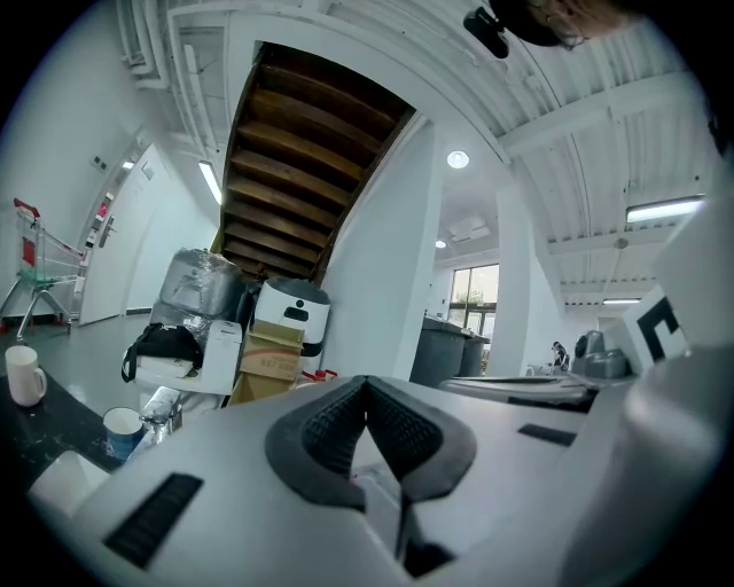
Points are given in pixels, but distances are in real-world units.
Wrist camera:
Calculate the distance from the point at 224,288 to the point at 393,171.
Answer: 63.7 inches
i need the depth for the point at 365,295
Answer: 41.4 inches
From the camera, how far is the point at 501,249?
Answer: 45.1 inches
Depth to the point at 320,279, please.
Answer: 92.5 inches
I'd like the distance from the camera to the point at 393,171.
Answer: 50.4 inches
